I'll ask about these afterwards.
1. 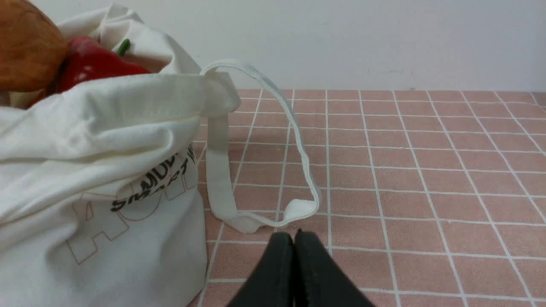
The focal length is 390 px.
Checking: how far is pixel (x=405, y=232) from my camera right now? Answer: 34.1 cm
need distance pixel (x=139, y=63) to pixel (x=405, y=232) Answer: 26.3 cm
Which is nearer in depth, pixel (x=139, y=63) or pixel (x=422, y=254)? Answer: Pixel (x=422, y=254)
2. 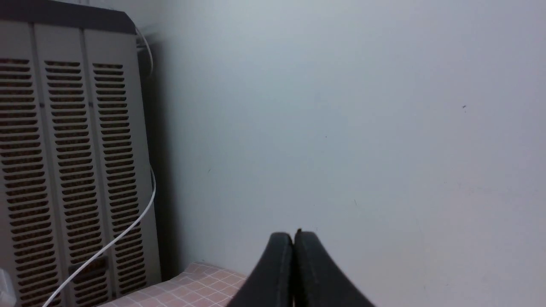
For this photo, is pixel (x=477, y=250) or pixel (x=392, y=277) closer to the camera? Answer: Pixel (x=477, y=250)
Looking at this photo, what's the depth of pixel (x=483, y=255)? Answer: 53.2 cm
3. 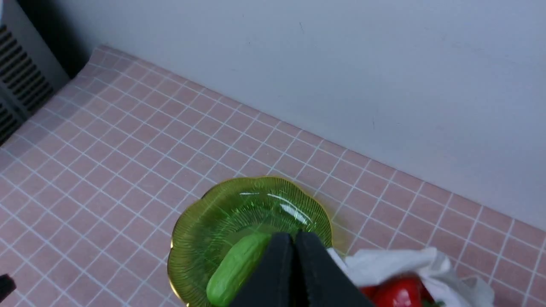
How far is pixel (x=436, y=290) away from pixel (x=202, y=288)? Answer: 28.3 cm
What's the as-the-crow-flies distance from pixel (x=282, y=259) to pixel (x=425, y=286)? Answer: 38.6 cm
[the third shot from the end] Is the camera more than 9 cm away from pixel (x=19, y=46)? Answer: Yep
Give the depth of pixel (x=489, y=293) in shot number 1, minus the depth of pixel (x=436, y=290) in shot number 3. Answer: -33.6 cm
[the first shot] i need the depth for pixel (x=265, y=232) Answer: 34.1 cm
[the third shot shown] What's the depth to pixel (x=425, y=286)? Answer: 42.7 cm
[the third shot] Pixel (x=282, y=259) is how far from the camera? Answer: 9.8 cm
